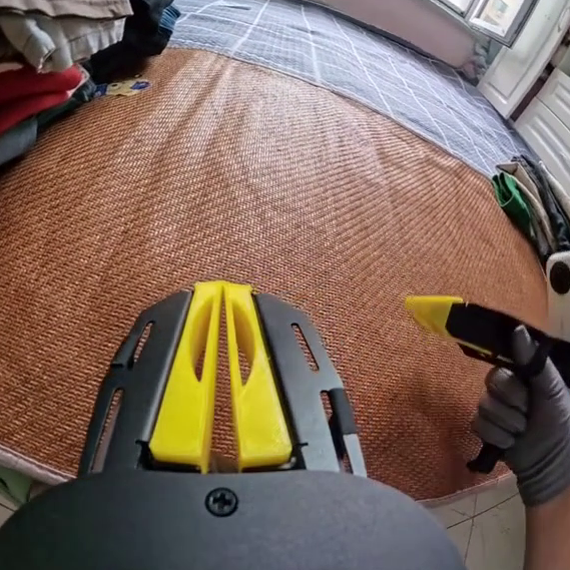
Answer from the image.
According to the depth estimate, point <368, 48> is 322.5 centimeters from the camera.
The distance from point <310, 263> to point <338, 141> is 84.9 centimeters.
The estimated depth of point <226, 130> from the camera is 107.3 centimeters.
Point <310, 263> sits 87.6 centimeters from the camera.
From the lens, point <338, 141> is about 135.8 centimeters away.
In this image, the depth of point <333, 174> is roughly 117.5 centimeters.
